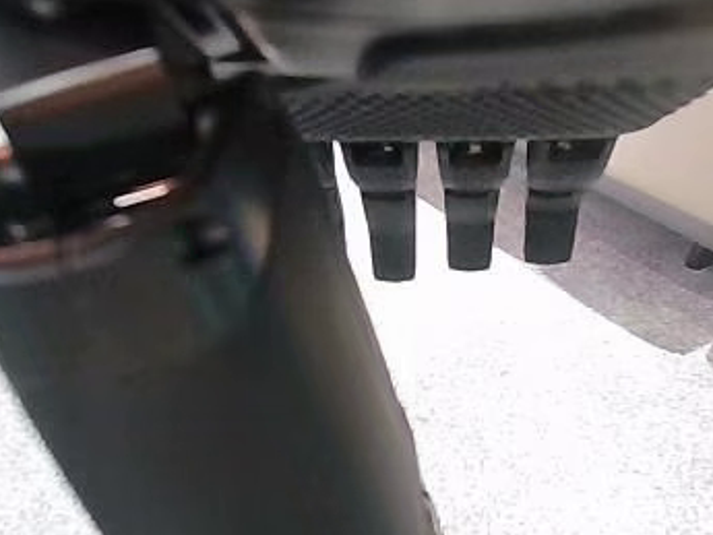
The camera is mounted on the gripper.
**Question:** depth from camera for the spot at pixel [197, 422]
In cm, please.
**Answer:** 5.8 cm

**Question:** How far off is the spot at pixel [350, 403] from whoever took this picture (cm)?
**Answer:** 6.7 cm

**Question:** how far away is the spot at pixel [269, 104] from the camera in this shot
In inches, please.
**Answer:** 2.4 in

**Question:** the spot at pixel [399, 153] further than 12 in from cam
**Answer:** no

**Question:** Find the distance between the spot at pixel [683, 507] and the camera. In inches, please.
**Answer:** 18.8 in

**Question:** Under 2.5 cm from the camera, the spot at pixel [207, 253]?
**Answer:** no

